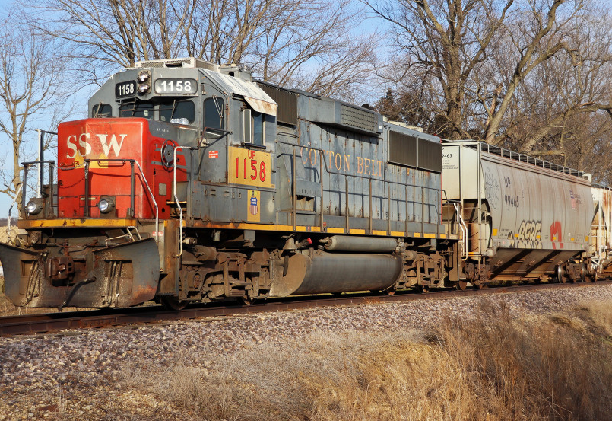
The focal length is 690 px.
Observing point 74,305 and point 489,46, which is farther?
point 489,46

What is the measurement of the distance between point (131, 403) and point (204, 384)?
2.27 feet

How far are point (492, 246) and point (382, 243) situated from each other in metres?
4.27

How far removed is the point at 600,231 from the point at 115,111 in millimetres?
18967

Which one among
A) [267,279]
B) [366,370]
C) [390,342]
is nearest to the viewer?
[366,370]

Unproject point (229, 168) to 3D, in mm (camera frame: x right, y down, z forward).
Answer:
(-1201, -657, 10830)

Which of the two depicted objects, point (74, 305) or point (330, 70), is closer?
point (74, 305)

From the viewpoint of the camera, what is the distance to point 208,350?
777 centimetres

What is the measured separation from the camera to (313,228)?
1274cm

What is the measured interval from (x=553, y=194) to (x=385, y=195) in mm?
8552

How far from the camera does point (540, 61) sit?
28798 millimetres

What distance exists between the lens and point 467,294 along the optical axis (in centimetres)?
1561

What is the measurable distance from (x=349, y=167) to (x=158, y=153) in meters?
4.91

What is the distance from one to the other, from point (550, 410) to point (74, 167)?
298 inches

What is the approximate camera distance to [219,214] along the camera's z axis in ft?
35.0

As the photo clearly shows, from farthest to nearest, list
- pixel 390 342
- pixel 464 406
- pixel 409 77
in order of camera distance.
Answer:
pixel 409 77
pixel 390 342
pixel 464 406

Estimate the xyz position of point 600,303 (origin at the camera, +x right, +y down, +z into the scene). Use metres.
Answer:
(5.82, 1.83, 13.39)

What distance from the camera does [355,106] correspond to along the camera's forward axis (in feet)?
46.5

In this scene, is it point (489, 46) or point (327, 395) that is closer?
point (327, 395)

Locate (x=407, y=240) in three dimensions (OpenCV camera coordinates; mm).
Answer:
(2350, 706, 15913)

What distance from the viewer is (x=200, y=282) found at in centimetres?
1072

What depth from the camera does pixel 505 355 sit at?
6.68 meters

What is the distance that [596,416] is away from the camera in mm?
6229
